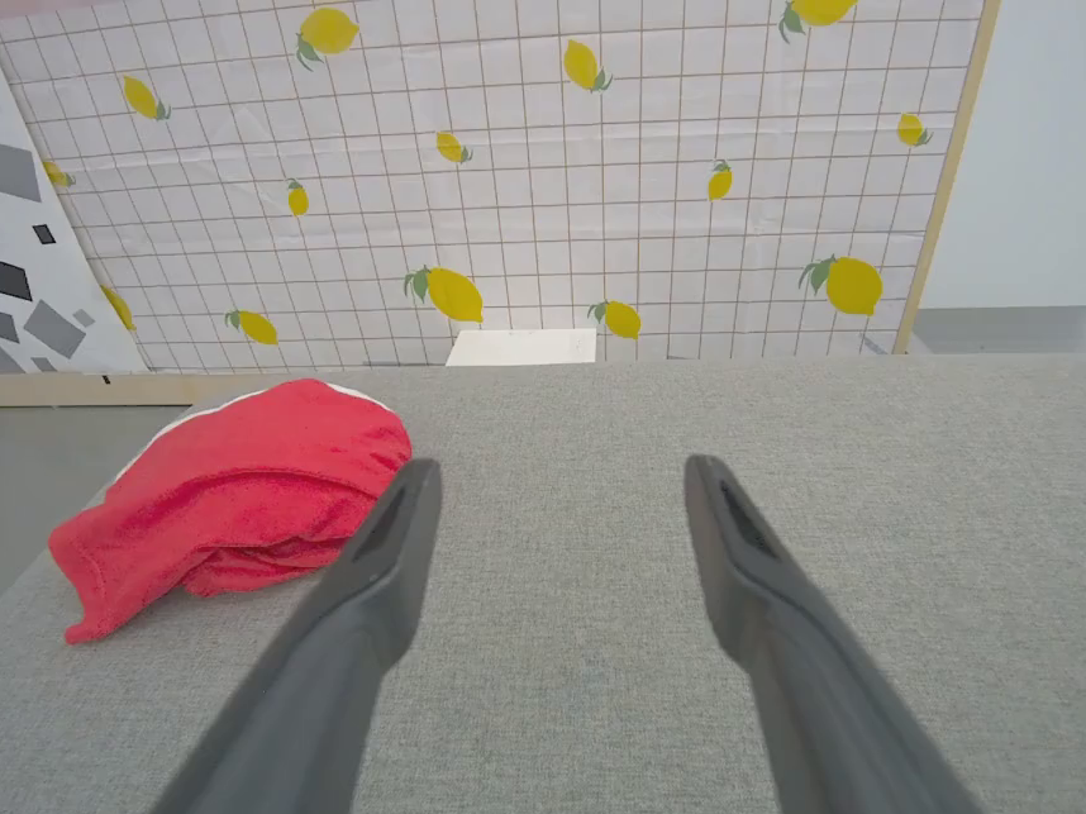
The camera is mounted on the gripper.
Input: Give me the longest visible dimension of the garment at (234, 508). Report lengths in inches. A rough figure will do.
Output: about 7 inches
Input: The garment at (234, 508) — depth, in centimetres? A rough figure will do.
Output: about 27 centimetres
